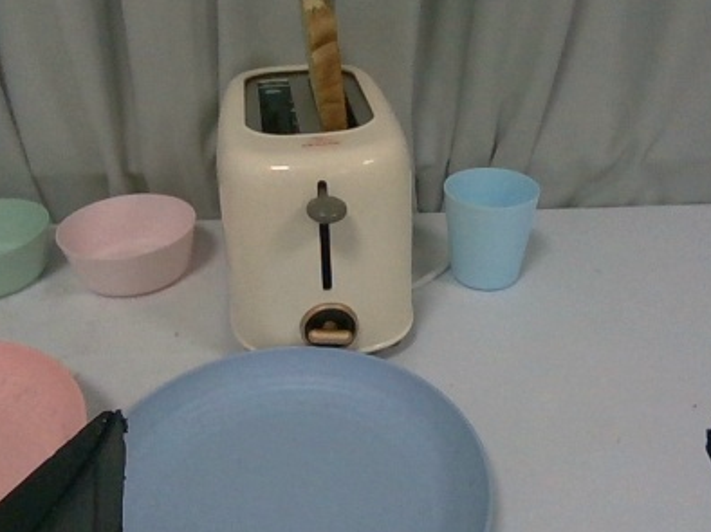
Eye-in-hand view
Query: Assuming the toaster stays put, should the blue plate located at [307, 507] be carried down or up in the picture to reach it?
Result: up
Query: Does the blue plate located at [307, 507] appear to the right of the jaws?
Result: no
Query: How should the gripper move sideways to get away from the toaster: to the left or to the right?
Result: right
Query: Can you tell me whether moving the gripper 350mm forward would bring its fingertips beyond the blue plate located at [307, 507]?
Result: yes
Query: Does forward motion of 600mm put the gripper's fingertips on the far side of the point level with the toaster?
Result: yes
